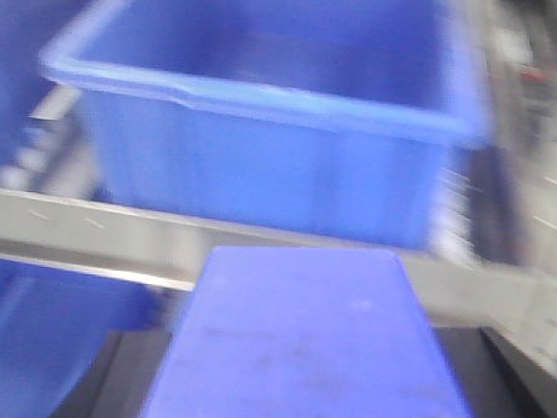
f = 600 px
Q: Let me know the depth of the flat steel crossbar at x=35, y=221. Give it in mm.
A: 597
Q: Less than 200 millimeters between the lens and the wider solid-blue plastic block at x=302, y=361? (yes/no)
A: yes
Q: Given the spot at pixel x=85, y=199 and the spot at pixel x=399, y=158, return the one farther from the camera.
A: spot at pixel x=85, y=199
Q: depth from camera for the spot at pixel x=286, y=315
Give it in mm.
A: 94
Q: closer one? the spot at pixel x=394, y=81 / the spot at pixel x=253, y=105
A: spot at pixel x=253, y=105
